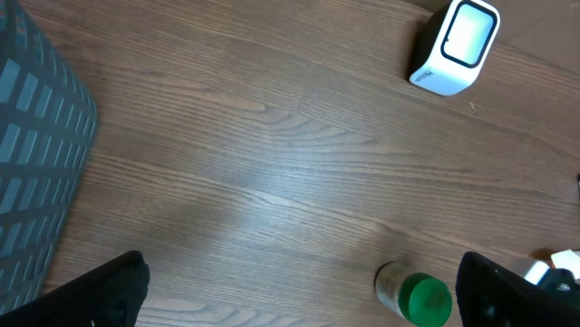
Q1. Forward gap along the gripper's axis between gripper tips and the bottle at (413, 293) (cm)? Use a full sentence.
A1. The gripper's remaining advance to be level with the bottle at (413, 293) is 18.9 centimetres.

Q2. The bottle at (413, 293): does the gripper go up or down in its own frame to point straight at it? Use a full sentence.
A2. For pointing at the bottle at (413, 293), the required vertical shift in gripper coordinates is down.

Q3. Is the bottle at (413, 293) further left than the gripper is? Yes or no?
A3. No

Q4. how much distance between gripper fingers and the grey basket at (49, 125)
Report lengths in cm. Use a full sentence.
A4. Measured at the fingertips, my distance to the grey basket at (49, 125) is 25.1 centimetres.

